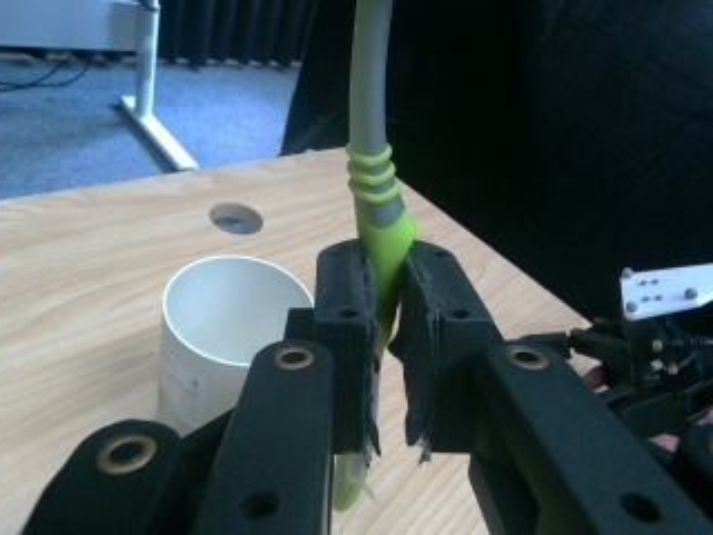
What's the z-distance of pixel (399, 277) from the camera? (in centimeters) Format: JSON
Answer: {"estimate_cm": 10.8}
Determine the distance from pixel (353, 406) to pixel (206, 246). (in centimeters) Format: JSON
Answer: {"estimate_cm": 35.3}
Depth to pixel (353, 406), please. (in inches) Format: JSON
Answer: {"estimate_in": 3.3}
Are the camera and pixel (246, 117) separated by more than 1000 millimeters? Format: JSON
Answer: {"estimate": true}
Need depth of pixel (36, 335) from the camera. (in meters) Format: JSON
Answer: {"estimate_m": 0.293}
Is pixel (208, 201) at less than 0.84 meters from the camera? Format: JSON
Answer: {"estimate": true}
